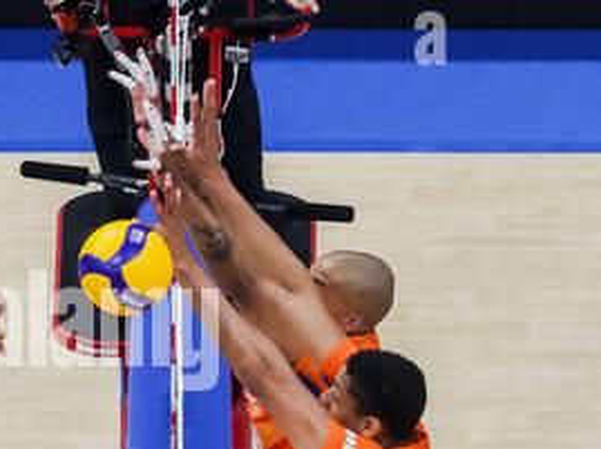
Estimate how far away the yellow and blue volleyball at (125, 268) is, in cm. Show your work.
Edge pixels: (125, 219), (125, 317)
Physical size ≈ 20.8 cm
Size in pixels = 317 − 219 = 98 px
Focal length ≈ 3960 px
Depth = focal length × physical size / size in pixels = 3960 × 20.8 / 98 = 840.5 cm
